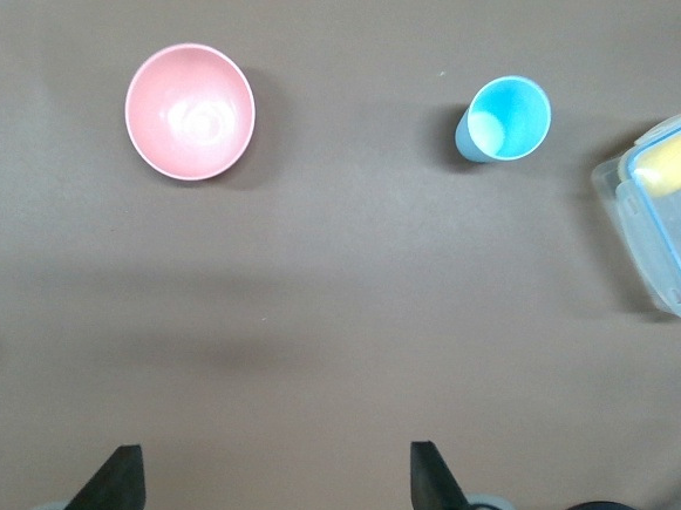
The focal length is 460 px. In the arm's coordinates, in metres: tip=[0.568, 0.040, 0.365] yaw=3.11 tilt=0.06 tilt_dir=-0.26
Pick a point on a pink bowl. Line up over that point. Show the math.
Pink bowl: pixel (190, 99)
Going straight down, the gripper lands at: (316, 302)
Offset right in the picture: about -0.135 m
Offset up in the picture: about 0.228 m
Picture right, in the arm's axes = (cos(yaw), sin(yaw)) = (cos(3.11), sin(3.11)) = (-1.000, 0.032)
Picture up, in the arm's axes = (-sin(yaw), cos(yaw)) = (-0.032, -1.000)
Move = offset right * picture right + offset up * picture up = -0.135 * (-1.000, 0.032) + 0.228 * (-0.032, -1.000) = (0.128, -0.232) m
New position = tip + move = (0.568, 0.040) + (0.128, -0.232) = (0.696, -0.192) m
Distance to move = sqrt(0.128^2 + (-0.232)^2) = 0.265 m
Lined up to begin with (within 0.02 m)? 0.265 >= 0.02, so no
